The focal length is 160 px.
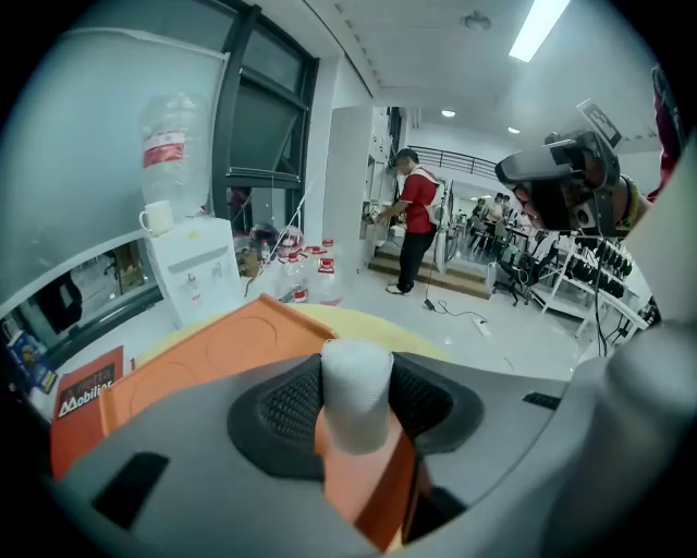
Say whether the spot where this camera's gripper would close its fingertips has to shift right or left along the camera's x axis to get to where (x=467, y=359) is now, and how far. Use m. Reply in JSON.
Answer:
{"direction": "right", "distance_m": 0.925}

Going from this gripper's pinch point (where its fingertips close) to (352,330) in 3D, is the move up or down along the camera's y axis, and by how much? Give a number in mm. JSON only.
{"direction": "down", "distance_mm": 41}

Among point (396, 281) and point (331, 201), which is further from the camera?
point (396, 281)

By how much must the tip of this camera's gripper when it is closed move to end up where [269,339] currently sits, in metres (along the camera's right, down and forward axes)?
(-0.096, 0.015, 0.053)

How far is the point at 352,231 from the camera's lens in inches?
61.99

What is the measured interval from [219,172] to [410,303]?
1948 mm

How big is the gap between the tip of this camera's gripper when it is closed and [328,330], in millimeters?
76

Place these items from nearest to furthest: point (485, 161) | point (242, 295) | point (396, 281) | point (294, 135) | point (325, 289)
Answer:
1. point (242, 295)
2. point (325, 289)
3. point (294, 135)
4. point (396, 281)
5. point (485, 161)

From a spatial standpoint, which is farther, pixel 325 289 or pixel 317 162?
pixel 317 162

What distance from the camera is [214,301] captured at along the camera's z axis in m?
0.555

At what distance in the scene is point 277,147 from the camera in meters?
1.307

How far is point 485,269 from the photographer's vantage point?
2.306 meters

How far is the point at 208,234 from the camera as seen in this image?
46.7 centimetres

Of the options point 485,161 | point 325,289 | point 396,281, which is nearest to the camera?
point 325,289

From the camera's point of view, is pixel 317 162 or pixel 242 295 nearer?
pixel 242 295

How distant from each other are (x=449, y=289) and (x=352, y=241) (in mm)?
1450

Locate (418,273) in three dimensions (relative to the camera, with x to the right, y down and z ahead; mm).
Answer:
(930, -56, 2135)

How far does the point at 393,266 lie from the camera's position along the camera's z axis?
7.202 feet

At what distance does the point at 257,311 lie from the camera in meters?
0.197

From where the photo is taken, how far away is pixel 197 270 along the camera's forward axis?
45.7 centimetres

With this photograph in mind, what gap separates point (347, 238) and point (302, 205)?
2.014 feet

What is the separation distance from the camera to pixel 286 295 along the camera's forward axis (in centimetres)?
125.8

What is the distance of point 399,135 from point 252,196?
667.1 cm

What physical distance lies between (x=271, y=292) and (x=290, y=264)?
0.912 ft

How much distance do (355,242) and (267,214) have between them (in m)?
1.124

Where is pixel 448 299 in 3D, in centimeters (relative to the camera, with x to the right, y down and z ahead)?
(117.5, 26.5, 179.8)

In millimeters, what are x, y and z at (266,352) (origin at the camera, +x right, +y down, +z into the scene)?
(-85, 76, 147)
